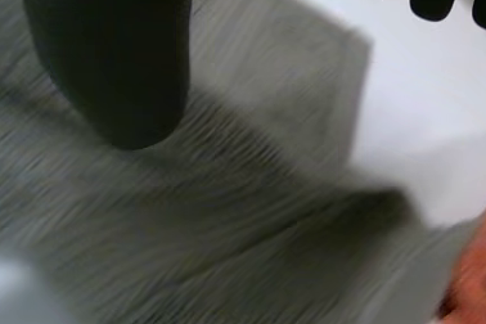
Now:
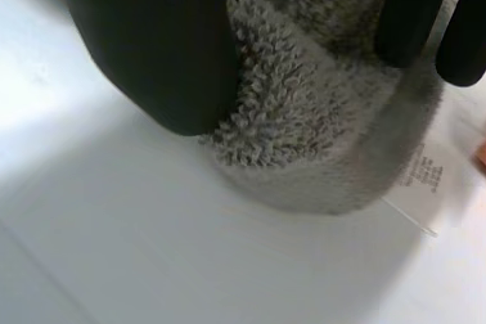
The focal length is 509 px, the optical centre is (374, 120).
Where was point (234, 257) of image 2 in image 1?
out of view
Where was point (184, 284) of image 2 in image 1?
out of view
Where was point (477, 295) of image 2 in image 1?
out of view
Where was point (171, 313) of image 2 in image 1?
out of view
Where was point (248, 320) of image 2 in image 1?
out of view
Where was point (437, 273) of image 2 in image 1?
out of view
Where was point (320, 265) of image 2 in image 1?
out of view
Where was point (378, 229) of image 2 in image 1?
out of view
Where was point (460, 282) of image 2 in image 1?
out of view
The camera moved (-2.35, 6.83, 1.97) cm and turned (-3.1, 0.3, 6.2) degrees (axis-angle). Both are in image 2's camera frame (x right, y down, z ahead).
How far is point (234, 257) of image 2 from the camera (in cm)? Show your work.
In image 1: out of view, so can't triangulate
Depth ≈ 11.9 cm
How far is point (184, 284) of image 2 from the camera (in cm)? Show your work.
In image 1: out of view, so can't triangulate
Depth ≈ 10.9 cm
